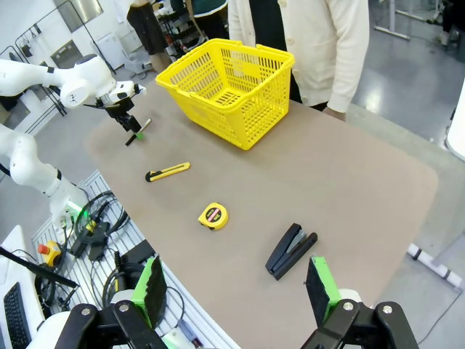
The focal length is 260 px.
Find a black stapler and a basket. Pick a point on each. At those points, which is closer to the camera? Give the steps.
Black stapler: pixel (294, 243), depth ≈ 51.2 cm
Basket: pixel (229, 86), depth ≈ 89.5 cm
Comparison: 51.2 < 89.5
Closer to the camera: black stapler
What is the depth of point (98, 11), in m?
3.22
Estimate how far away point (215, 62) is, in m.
0.83
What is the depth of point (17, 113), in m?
3.22
